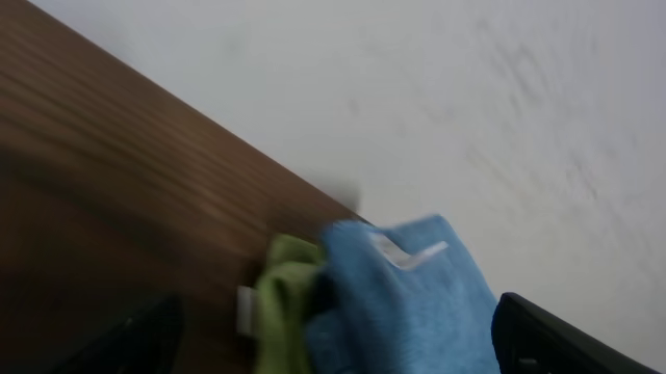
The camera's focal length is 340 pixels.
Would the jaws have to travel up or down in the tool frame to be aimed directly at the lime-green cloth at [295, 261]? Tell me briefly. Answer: You'd move down.
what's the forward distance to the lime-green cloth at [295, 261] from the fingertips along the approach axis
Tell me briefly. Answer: 7.3 centimeters from the fingertips.
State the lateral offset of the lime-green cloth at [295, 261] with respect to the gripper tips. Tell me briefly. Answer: Something like 2.1 centimeters to the left.
